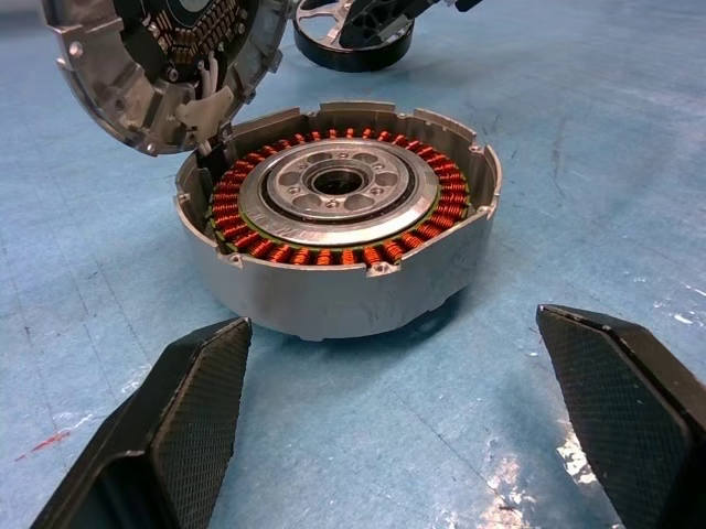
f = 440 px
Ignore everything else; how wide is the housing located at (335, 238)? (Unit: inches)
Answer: 3.1 in
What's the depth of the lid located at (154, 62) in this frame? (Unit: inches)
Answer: 4.3 in
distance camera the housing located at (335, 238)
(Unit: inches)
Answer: 4.4 in
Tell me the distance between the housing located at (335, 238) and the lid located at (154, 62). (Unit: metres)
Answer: 0.064 m
